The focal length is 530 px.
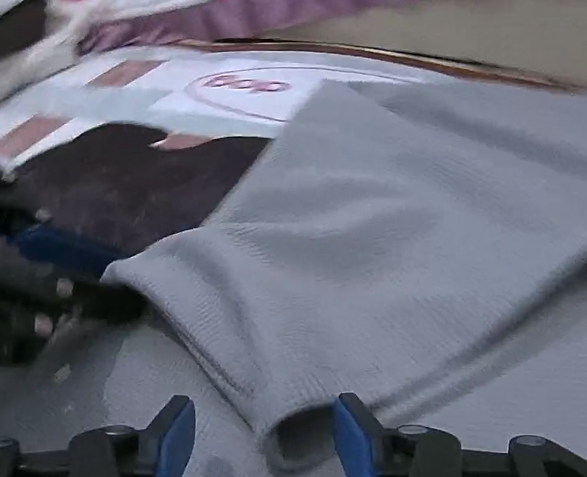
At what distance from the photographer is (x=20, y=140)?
454 millimetres

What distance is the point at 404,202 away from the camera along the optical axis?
0.838ft

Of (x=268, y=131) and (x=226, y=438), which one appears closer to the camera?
(x=226, y=438)

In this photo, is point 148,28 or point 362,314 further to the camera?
point 148,28

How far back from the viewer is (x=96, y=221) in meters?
0.317

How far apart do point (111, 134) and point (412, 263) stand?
0.942 feet

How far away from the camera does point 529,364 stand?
190 mm

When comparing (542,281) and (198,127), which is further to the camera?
(198,127)

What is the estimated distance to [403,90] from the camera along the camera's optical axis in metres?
0.359

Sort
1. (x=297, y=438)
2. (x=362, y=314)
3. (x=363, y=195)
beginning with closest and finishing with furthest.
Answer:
(x=297, y=438)
(x=362, y=314)
(x=363, y=195)

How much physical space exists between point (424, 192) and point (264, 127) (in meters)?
0.149

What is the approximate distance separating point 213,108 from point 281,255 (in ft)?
0.725

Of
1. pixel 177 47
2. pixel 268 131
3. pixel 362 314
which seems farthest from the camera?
pixel 177 47

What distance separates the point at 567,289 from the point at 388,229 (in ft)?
0.282

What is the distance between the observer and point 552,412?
17.3 centimetres

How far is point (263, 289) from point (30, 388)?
0.385 ft

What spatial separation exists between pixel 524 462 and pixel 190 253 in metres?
0.173

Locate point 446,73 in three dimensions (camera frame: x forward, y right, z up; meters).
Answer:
(0.408, 0.123, 0.134)

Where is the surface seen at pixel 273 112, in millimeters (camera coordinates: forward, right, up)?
(392, -14, 94)

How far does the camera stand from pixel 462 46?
41.4 centimetres

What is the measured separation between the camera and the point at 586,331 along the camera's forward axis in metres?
0.196

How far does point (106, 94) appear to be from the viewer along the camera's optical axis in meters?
0.496

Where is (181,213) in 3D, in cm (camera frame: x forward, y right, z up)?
(30.6, -6.4, 1.5)
